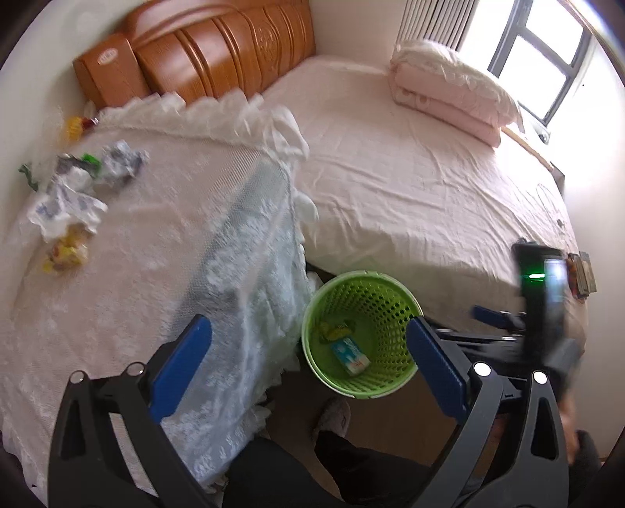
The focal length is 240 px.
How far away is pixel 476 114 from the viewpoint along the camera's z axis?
0.81 metres

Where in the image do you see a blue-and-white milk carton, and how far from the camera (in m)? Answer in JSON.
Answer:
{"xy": [350, 353], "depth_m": 0.652}

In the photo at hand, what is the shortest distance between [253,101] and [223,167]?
0.398 feet

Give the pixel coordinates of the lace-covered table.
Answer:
(137, 274)

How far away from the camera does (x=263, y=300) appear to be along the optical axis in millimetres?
311

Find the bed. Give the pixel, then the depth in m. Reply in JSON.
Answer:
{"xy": [410, 188], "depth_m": 0.693}

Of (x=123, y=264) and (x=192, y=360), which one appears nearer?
(x=192, y=360)

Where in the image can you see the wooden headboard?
(219, 51)

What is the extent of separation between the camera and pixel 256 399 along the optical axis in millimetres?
497

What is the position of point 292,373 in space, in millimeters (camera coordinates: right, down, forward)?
(-64, 478, 887)

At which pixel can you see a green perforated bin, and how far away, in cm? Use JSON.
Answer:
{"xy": [391, 297], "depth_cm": 54.7}

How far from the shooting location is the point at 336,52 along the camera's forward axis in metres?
1.24

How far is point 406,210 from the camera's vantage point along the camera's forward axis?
0.65 metres

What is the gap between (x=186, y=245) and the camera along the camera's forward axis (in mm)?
205

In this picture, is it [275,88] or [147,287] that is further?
[275,88]

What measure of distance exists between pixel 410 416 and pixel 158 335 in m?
1.08

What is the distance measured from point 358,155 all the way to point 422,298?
49.4 centimetres

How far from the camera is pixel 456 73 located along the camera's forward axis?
69.9cm

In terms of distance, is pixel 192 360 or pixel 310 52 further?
pixel 310 52

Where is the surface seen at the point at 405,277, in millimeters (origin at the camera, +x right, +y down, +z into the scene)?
(255, 59, 596)

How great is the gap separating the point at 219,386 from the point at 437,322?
70.9cm

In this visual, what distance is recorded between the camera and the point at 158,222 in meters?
0.21

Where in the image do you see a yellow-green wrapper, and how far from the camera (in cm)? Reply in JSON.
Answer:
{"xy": [332, 330], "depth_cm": 69.0}
